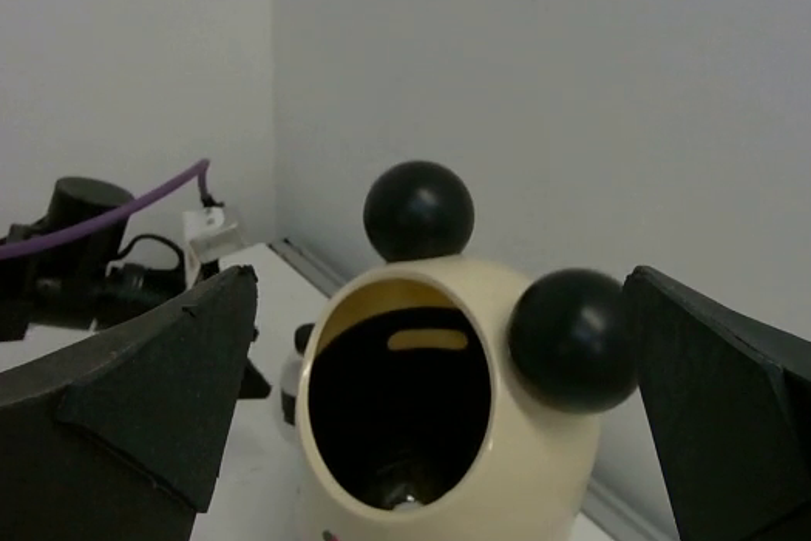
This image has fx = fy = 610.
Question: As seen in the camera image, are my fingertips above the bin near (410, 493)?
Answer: Yes

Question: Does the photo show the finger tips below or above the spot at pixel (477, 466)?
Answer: Above

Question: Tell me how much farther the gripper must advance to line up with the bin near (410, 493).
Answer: 26 millimetres

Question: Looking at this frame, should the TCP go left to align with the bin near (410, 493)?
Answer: Yes

